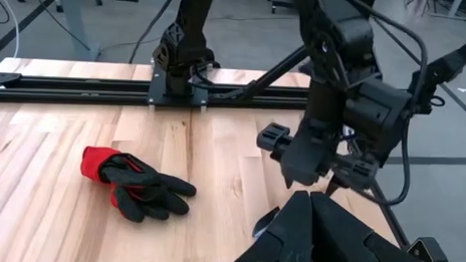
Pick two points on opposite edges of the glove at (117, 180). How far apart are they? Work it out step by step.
Real size ≈ 17.7 cm
Endpoints: (81, 163), (183, 213)
Apparent size = √((183 - 81)² + (213 - 163)²) = 114 px
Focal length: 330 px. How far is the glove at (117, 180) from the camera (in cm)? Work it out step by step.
Depth = focal length · real size / apparent size = 330 · 17.7 / 114 = 51.2 cm
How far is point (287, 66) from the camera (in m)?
0.71
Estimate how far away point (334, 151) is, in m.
0.46
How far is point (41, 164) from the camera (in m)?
0.54
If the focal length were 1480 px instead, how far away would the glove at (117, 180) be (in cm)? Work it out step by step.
Depth = focal length · real size / apparent size = 1480 · 17.7 / 114 = 229.8 cm
